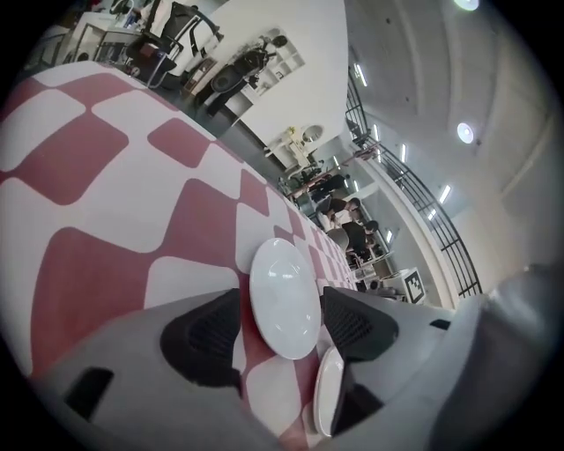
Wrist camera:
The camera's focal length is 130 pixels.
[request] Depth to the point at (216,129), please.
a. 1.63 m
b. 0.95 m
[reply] a
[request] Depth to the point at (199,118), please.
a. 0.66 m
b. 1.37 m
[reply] b
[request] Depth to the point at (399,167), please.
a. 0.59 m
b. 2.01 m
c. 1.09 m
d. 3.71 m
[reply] d
